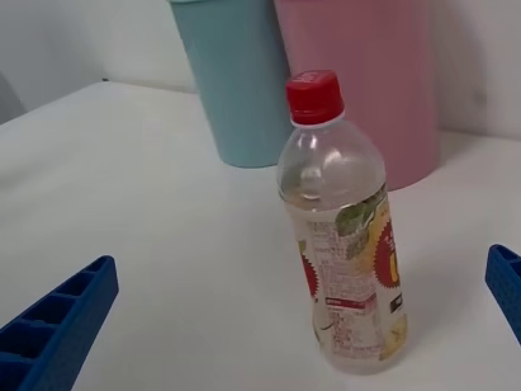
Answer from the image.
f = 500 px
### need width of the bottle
2.4 in

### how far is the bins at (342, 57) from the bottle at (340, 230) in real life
8.8 in

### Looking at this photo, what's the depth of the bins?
18.7 in

